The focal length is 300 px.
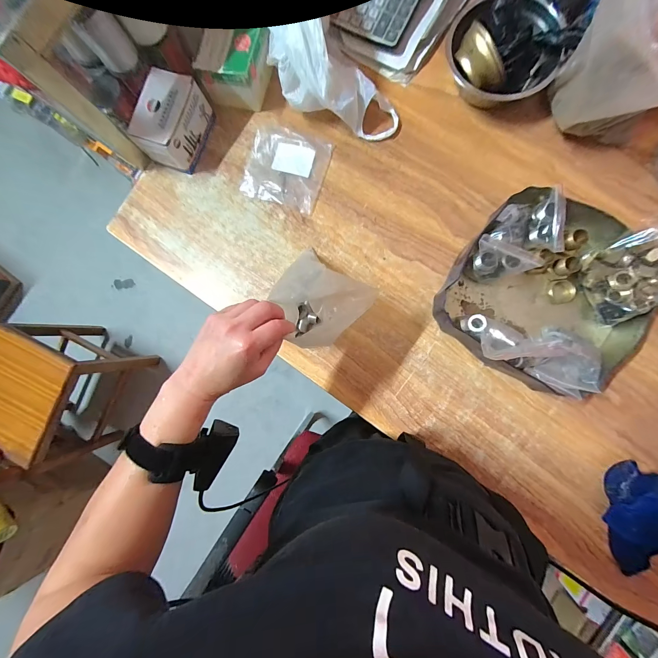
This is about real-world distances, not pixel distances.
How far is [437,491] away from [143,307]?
151.0cm

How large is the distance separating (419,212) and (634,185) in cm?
33.7

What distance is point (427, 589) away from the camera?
0.174 meters

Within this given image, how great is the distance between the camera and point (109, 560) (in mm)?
250

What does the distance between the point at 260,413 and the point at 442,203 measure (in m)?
1.092

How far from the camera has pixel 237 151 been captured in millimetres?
543

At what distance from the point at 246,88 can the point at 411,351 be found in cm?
51.8

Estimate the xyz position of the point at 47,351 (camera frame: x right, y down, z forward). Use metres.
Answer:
(-0.918, 0.074, 0.965)

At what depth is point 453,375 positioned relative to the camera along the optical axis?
1.579 ft

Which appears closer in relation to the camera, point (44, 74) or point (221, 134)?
point (44, 74)

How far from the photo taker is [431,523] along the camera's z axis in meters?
0.261

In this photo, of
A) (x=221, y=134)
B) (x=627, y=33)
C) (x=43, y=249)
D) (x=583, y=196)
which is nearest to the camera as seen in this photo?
(x=627, y=33)

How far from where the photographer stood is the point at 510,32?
443mm

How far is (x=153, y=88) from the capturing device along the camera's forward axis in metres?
0.488

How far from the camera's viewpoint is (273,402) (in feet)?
4.211

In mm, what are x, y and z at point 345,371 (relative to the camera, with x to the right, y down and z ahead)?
(27, 72, 498)

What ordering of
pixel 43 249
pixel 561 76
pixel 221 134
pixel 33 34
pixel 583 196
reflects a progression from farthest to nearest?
pixel 43 249
pixel 221 134
pixel 583 196
pixel 561 76
pixel 33 34

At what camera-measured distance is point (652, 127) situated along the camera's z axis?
1.580 ft

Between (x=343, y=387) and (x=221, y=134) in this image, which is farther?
(x=221, y=134)

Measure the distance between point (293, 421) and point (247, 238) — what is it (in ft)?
3.051

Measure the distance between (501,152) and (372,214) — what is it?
9.42 inches

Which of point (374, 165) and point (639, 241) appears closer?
point (639, 241)

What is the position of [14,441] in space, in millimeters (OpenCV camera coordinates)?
(-1023, 367, 964)
